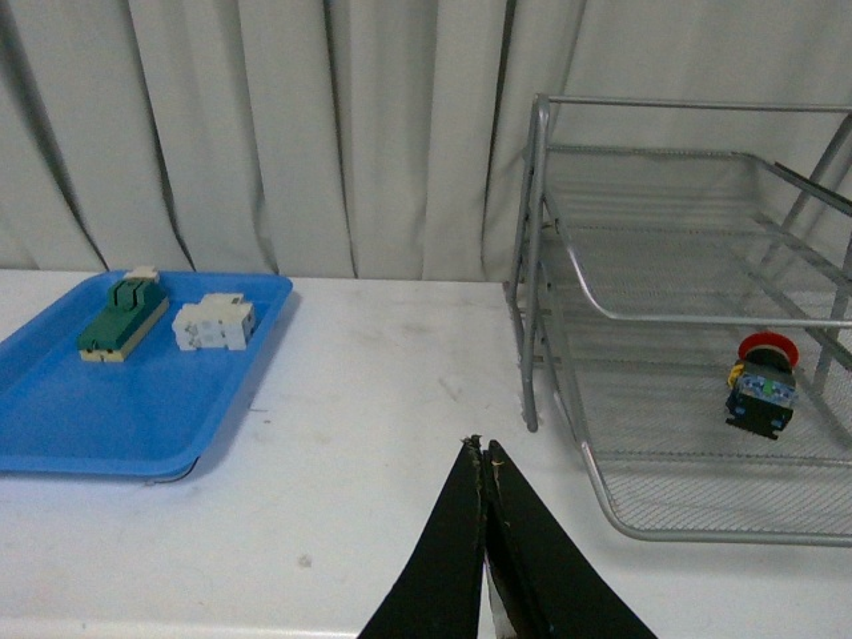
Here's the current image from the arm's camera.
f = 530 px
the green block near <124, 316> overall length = 12.3 centimetres.
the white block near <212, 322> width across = 8.4 centimetres.
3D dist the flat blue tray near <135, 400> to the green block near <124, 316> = 12.6 centimetres.
